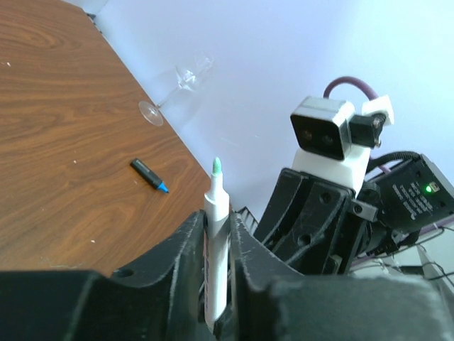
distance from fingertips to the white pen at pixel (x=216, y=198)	1.7 cm
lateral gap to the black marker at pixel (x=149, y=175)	Left by 15.7 cm
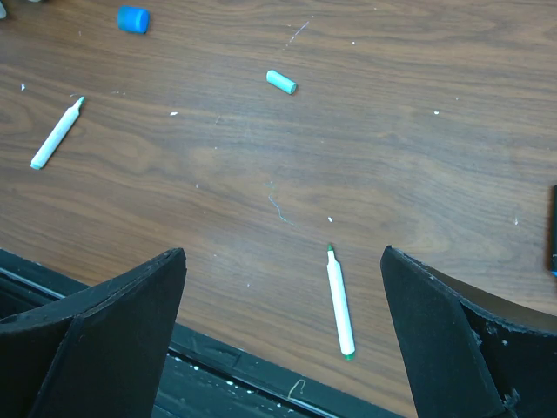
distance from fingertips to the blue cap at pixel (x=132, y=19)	37.4 cm
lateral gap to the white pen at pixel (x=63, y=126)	Left by 27.3 cm
